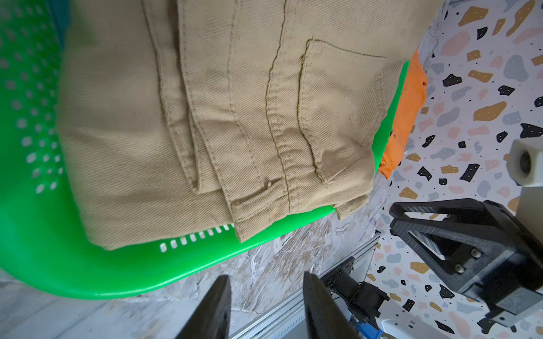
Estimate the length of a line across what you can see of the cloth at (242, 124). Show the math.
True span ≈ 29.7 cm
Edges: (57, 124), (378, 124)
Span in the image = 378 − 57 = 321 px
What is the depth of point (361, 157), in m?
0.243
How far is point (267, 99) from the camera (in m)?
0.160
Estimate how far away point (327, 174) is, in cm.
20.8
